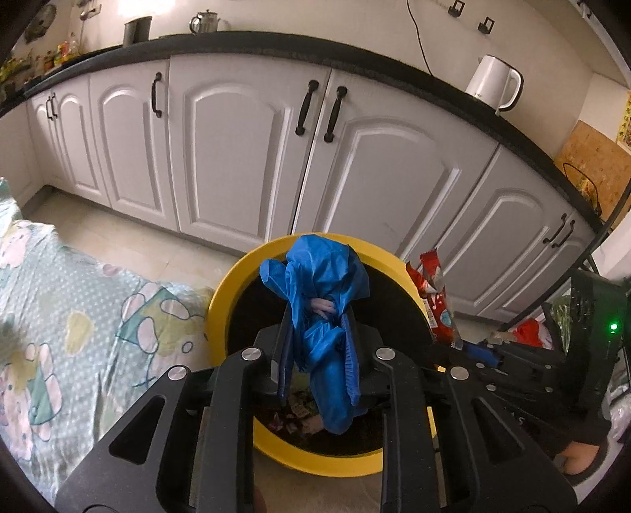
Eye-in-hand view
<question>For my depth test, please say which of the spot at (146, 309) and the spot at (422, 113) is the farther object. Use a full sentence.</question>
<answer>Comparing how far the spot at (146, 309) and the spot at (422, 113) are from the camera, the farther is the spot at (422, 113).</answer>
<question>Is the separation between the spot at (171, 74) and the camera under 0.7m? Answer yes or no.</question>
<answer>Yes</answer>
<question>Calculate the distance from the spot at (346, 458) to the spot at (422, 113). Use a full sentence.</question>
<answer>In the real scene, the spot at (346, 458) and the spot at (422, 113) are separated by 0.544m, point to point.</answer>
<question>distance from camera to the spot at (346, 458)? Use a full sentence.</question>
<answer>The photo places the spot at (346, 458) at a depth of 0.141m.</answer>
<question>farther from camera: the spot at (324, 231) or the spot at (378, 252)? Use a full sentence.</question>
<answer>In terms of distance to the camera, between the spot at (324, 231) and the spot at (378, 252) the larger belongs to the spot at (324, 231).</answer>
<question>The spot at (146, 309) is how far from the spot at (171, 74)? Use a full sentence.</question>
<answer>The distance of the spot at (171, 74) from the spot at (146, 309) is about 0.572m.</answer>
